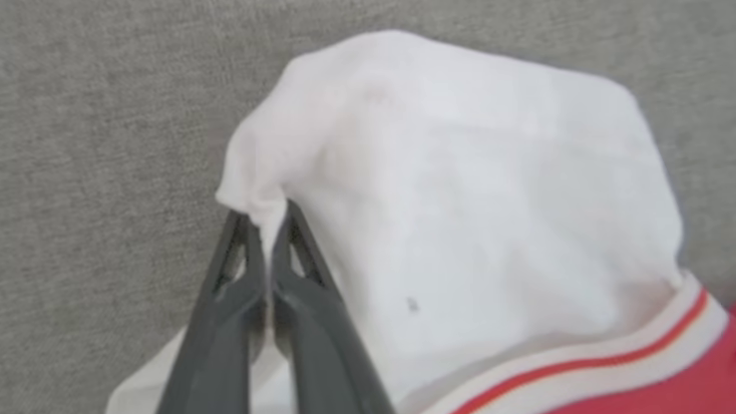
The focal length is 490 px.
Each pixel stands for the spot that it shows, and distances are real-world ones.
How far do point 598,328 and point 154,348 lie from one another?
4.25 inches

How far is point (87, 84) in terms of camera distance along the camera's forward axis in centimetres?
10.0

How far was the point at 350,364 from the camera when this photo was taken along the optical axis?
6.7 centimetres

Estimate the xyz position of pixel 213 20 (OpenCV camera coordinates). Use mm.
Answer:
(-36, -43, 106)

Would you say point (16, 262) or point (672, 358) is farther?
point (672, 358)

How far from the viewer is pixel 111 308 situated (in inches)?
4.21

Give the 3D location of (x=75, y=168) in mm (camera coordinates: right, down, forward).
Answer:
(-66, -8, 101)

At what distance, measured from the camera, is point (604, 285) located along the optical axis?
0.14m

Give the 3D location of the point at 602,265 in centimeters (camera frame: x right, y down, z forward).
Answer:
(5.6, 1.3, 13.4)

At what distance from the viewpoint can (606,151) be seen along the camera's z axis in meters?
0.13

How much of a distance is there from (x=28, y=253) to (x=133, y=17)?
59mm

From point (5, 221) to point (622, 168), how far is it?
148 mm

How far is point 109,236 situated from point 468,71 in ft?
0.30

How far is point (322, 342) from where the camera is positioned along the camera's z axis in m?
0.07

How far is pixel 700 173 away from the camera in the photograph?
0.14m

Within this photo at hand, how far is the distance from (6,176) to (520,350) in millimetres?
128

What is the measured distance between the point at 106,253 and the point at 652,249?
0.433 feet

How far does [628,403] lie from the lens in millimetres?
141

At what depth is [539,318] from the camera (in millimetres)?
132

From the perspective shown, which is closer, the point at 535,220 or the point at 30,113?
the point at 30,113
